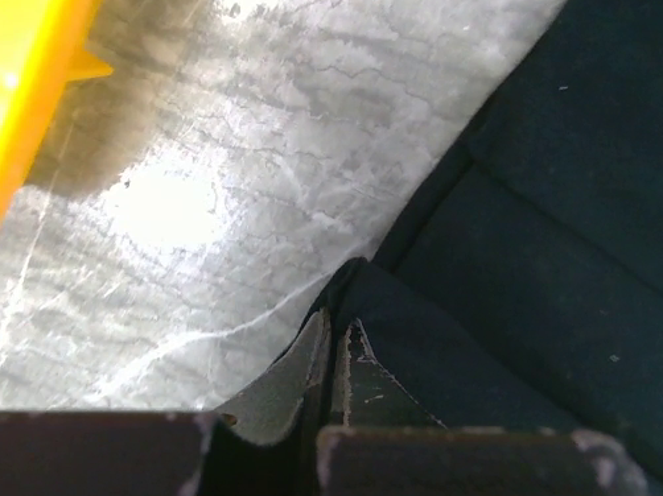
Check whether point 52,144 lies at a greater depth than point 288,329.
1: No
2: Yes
1
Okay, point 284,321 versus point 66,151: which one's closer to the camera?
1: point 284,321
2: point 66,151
2
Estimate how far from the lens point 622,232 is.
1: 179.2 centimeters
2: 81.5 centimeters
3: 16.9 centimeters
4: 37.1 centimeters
3
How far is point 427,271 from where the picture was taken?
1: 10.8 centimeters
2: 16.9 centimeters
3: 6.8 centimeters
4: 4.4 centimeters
2
